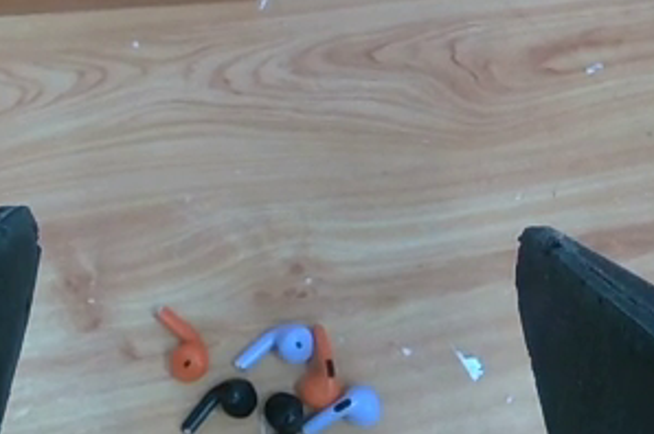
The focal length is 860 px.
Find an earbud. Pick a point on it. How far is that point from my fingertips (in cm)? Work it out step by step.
Where the fingertips would meet: pixel (270, 237), depth ≈ 14.9 cm
Earbud: pixel (233, 395), depth ≈ 34.3 cm
Ahead = object depth − fingertip depth = 34.3 − 14.9 = 19.4 cm
Right of the fingertips ≈ -1.6 cm
Down from the fingertips ≈ 8.8 cm
Straight-line distance = √(ahead² + right² + down²) = √(19.4² + (-1.6)² + 8.8²) = 21.4 cm
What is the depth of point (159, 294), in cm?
36.2
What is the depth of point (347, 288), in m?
0.37
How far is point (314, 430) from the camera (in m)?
0.34
